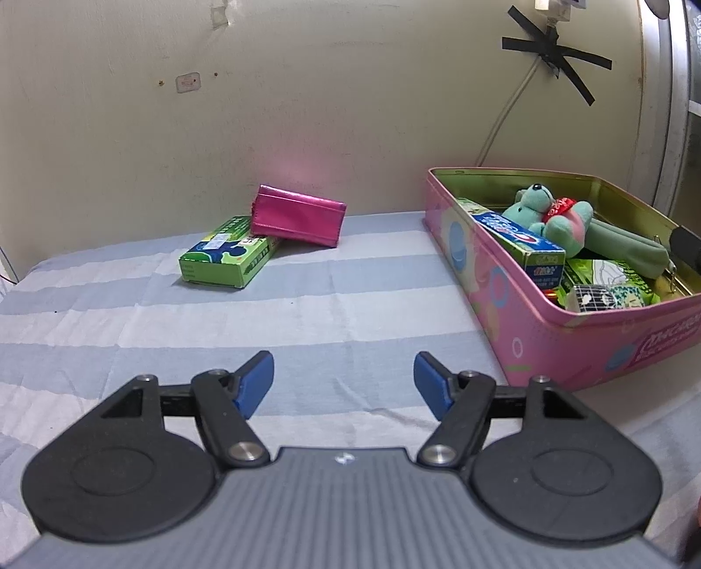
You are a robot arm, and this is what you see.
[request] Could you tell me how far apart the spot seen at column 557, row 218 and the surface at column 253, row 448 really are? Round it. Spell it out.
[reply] twenty-nine centimetres
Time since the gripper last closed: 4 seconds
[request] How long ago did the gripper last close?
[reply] The gripper last closed 4 seconds ago.
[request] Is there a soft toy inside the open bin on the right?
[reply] Yes, there is.
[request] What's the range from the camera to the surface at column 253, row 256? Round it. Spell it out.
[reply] thirty-two centimetres
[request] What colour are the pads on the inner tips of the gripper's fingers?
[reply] The pads on the gripper's fingertips are blue.
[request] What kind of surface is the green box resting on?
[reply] A striped cloth
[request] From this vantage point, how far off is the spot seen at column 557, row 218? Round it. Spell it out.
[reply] twenty-four centimetres
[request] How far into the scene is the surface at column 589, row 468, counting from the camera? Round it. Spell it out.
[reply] four centimetres
